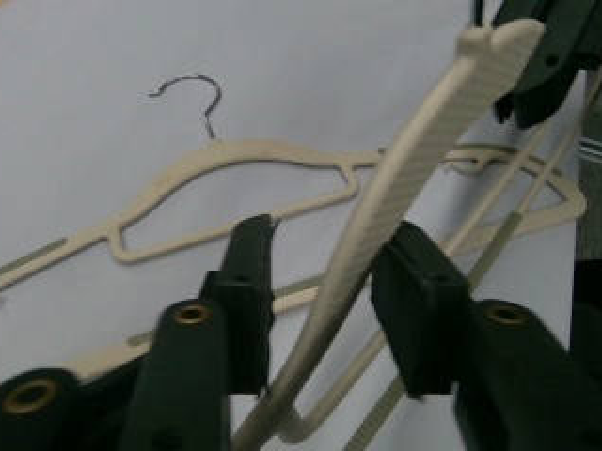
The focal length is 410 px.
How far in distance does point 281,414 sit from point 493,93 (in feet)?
0.275

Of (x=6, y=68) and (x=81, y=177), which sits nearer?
(x=81, y=177)

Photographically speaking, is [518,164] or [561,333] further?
[518,164]

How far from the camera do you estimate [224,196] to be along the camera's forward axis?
252 mm

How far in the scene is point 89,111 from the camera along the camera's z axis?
0.287 m

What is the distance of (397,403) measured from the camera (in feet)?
0.631

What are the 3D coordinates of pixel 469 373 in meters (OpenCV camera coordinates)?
(0.029, 0.025, 0.071)

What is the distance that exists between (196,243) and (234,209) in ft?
0.104

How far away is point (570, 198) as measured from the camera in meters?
0.261

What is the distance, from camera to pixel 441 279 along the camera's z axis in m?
0.077

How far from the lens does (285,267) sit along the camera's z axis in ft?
0.746

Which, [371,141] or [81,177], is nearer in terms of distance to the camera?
[81,177]

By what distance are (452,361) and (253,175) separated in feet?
0.662

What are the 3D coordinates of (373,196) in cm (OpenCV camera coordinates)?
(1.4, -0.6, 8.0)

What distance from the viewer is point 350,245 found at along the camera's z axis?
0.268ft

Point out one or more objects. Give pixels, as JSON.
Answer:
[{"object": "raised hanger", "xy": [409, 179]}]

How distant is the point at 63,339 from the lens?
19.9 cm

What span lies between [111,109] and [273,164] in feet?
0.426
